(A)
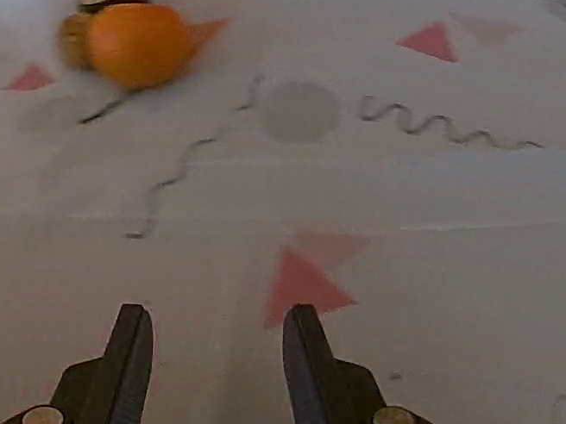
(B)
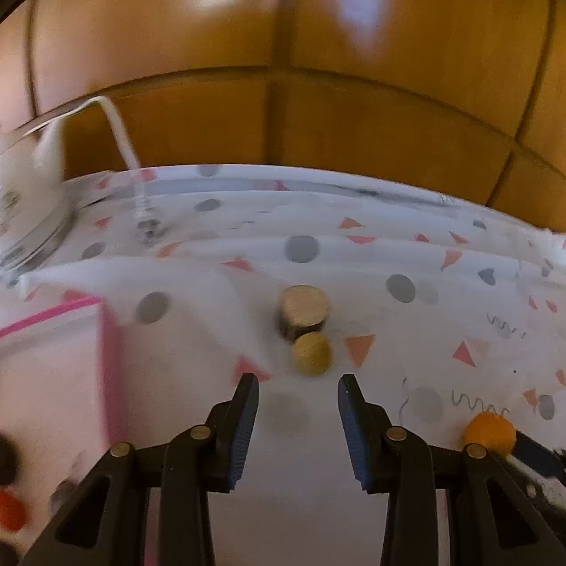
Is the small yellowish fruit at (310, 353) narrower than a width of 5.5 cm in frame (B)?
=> yes
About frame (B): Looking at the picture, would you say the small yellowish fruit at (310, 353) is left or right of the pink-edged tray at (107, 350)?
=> right
